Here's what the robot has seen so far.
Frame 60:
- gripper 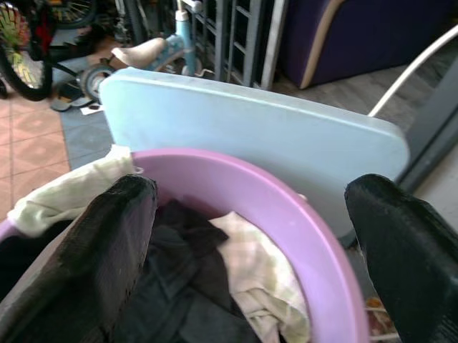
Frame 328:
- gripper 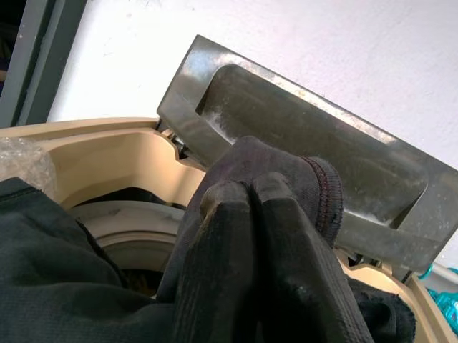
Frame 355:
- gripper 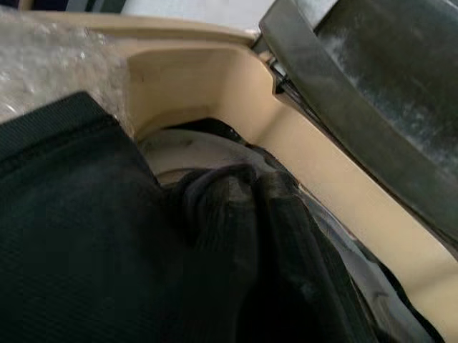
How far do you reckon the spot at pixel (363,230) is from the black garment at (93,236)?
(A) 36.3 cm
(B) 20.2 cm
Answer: A
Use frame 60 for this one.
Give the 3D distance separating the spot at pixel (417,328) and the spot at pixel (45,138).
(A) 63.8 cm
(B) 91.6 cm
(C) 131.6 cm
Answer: C
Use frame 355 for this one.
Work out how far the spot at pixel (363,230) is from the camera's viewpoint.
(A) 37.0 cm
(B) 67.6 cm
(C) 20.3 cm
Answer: A
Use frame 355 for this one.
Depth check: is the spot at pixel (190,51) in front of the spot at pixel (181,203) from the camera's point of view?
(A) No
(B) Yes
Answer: A
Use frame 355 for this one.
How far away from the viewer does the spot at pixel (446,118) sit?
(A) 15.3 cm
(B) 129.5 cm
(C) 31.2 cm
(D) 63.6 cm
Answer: C
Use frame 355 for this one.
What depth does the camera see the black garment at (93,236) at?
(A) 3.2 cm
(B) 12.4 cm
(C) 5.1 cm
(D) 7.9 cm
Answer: D
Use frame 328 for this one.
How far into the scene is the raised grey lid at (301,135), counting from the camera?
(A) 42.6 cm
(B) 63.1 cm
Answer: A
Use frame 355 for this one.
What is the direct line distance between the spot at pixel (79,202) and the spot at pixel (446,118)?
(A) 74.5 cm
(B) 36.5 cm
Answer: B
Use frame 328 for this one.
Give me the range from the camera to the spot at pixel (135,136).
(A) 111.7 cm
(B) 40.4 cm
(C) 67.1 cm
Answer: B
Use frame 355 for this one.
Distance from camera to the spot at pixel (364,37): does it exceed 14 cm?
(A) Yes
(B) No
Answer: A
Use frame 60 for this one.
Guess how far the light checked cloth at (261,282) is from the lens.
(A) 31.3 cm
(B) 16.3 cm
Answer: A
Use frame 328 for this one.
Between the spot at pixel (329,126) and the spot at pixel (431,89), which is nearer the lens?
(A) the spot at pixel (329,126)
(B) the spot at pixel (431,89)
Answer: A
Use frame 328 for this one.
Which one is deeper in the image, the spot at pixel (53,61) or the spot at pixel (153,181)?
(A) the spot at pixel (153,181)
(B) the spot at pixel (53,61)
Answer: B
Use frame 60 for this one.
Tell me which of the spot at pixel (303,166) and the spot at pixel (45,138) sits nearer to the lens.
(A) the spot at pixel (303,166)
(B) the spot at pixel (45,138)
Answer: A
